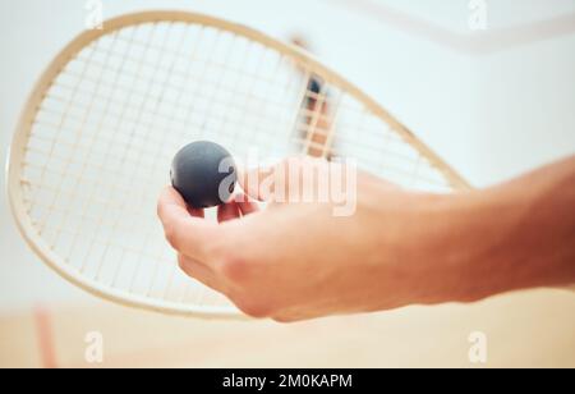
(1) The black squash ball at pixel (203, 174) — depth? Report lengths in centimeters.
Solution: That's 53.0 centimeters.
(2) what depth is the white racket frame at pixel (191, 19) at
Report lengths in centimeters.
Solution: Approximately 61.1 centimeters.
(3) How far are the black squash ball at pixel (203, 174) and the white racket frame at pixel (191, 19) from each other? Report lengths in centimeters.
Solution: That's roughly 13.7 centimeters.
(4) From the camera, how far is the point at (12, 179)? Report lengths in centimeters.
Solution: The camera is 59.2 centimeters from the point at (12, 179).
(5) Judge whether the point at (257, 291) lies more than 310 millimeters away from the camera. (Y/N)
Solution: Y.
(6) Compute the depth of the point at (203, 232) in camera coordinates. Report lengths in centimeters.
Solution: Around 41.7 centimeters.
